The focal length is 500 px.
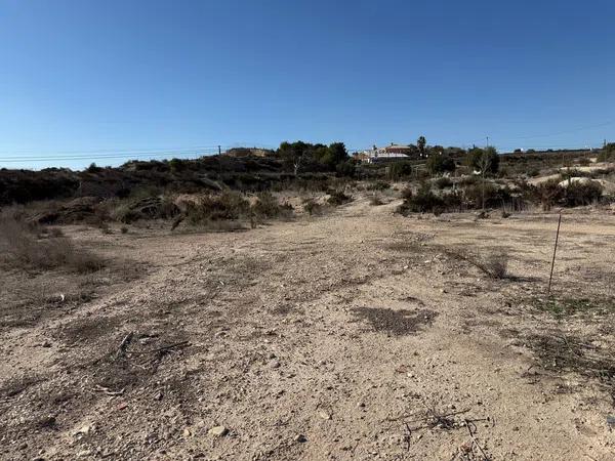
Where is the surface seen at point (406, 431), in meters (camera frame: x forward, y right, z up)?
(3.76, 0.75, -1.52)

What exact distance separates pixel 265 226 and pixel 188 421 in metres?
15.5

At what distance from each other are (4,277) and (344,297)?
23.1ft

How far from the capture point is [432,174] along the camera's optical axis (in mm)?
43406

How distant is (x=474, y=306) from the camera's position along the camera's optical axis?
23.0 ft

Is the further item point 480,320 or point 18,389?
point 480,320

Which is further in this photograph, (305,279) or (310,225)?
(310,225)

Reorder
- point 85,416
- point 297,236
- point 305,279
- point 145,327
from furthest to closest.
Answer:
point 297,236 > point 305,279 > point 145,327 > point 85,416

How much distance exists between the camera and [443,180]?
101ft

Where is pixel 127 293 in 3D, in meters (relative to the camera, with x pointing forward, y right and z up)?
(8.34, -3.02, -1.06)

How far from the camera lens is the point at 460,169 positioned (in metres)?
50.1

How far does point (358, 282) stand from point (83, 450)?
577cm

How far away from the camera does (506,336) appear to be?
574 cm

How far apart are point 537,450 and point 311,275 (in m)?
6.26

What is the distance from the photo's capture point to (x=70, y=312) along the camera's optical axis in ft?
23.6

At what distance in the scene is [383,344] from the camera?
5594mm

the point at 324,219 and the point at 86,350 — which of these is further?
the point at 324,219

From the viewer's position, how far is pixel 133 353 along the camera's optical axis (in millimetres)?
5422

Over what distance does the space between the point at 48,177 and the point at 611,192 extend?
41646 mm

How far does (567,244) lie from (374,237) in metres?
5.18

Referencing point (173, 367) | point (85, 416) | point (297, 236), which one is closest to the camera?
point (85, 416)

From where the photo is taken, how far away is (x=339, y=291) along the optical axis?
8109mm

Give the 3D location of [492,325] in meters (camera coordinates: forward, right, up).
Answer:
(6.18, 2.30, -1.18)
